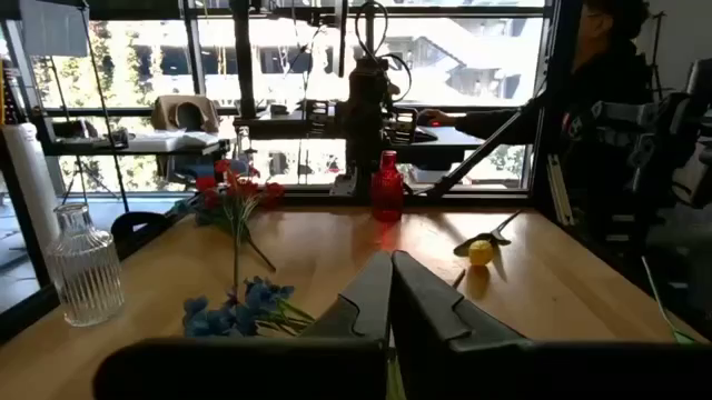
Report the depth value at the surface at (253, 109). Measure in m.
around 1.130 m
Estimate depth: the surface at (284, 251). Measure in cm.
around 55.4 cm
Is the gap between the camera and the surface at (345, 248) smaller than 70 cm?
yes
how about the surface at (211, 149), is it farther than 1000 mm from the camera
yes
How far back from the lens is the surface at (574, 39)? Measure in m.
around 0.649 m
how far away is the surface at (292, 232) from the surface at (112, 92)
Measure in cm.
around 350.2 cm
